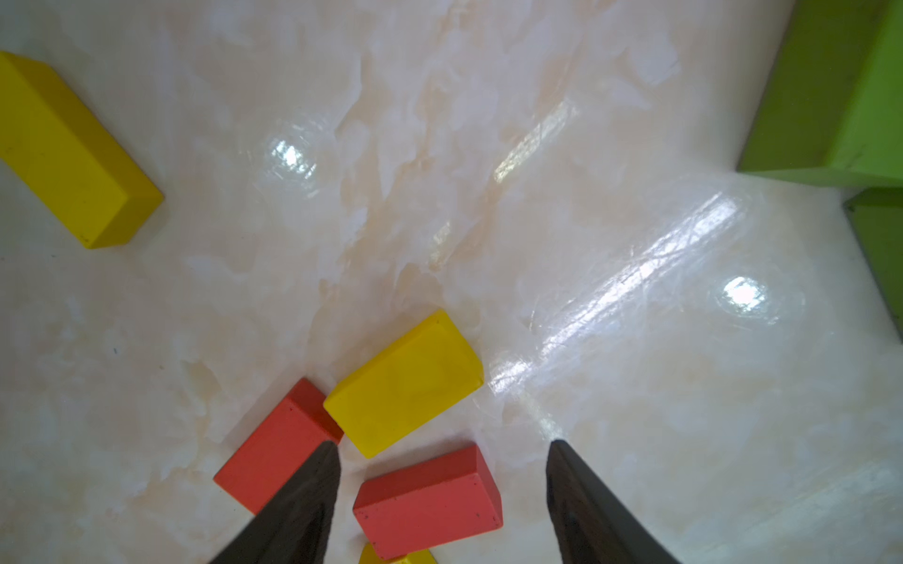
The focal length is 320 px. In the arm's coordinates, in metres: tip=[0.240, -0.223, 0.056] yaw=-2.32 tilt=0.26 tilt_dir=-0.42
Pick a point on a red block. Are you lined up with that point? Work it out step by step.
Red block: at (426, 499)
Where the gripper would land: (453, 395)
Gap right in the image ≈ -0.012 m
Gap up in the image ≈ -0.049 m
Image right, in the arm's axes = (cos(yaw), sin(yaw)) = (cos(-2.32), sin(-2.32)) = (-0.681, -0.732)
Image up, in the arm's axes = (-sin(yaw), cos(yaw)) = (0.732, -0.681)
Move = gap right × image right + gap up × image up = -0.012 × (-0.681, -0.732) + (-0.049) × (0.732, -0.681) = (-0.028, 0.042) m
New position = tip + move = (0.240, -0.223) + (-0.028, 0.042) = (0.212, -0.181) m
Length of the move = √((-0.028)² + 0.042²) = 0.050 m
Lined up (within 0.02 m)? 0.050 ≥ 0.02, so no
